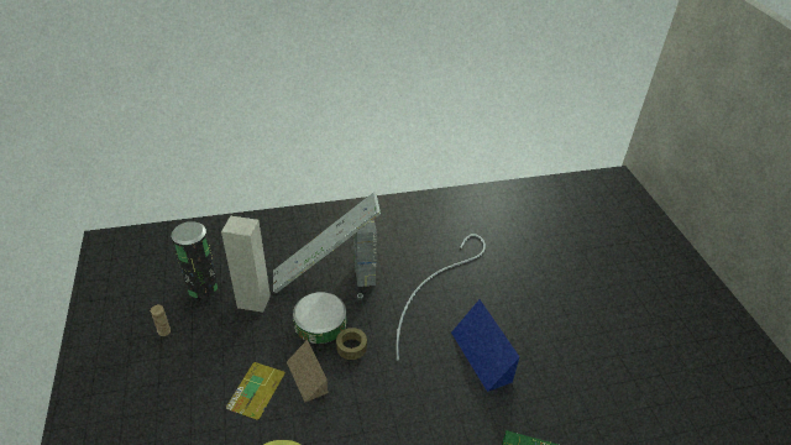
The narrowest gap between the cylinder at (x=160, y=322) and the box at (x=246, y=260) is 10.9 cm.
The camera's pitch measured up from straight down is 48°.
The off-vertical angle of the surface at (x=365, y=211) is 48°.
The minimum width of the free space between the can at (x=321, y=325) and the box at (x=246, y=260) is 5.7 cm.
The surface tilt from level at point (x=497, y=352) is 56°.
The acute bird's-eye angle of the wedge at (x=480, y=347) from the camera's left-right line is 67°.
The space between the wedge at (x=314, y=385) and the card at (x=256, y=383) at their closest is 0.9 cm.
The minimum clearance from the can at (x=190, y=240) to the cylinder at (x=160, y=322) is 6.7 cm.
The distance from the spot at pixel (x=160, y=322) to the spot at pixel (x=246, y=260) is 16.9 cm.
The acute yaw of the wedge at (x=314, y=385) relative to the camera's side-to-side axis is 63°.
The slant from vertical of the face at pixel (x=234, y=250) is 0°.
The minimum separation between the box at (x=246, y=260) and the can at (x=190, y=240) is 4.7 cm.
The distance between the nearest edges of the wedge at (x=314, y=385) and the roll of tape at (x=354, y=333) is 4.2 cm.
